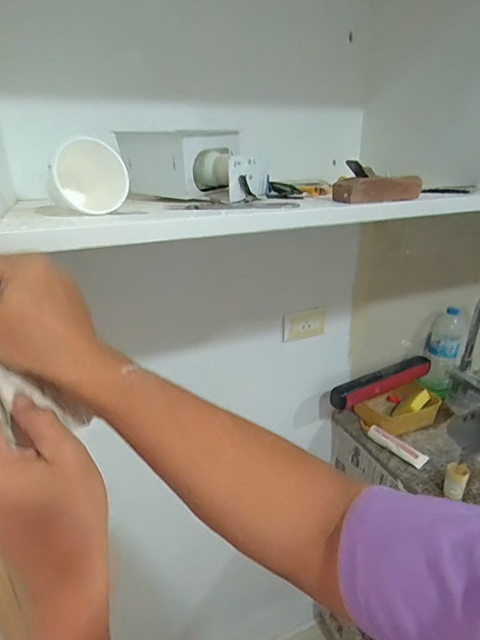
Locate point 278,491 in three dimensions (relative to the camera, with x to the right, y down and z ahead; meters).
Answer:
(0.030, 0.135, 0.302)

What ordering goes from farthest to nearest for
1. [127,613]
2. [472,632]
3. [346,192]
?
[127,613], [346,192], [472,632]

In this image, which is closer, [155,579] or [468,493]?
[468,493]

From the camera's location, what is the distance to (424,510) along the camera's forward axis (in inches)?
10.77

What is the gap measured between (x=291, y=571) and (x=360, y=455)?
858mm

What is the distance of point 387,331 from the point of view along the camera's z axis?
1.28 metres

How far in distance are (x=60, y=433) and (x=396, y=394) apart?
110.1cm

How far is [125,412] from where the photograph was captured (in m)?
0.29

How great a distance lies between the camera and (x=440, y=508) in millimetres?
272

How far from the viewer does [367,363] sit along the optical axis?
1.28 m

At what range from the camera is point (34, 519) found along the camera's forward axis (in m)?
0.23

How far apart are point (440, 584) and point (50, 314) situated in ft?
1.00

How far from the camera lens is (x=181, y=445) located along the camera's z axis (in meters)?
0.29

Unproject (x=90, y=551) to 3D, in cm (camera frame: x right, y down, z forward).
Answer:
(-9.4, 14.6, 24.4)

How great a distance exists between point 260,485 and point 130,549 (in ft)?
4.64

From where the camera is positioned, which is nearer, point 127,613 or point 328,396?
point 328,396

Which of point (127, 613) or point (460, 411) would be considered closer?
point (460, 411)

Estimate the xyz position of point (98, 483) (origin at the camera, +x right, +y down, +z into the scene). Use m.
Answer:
(-0.099, 0.115, 0.270)

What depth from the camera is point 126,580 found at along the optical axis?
55.11 inches

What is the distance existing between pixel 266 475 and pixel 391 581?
0.10 m

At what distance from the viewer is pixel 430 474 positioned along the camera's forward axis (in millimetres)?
898

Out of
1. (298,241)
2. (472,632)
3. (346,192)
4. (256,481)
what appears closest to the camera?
(472,632)

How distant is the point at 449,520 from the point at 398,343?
1104 mm
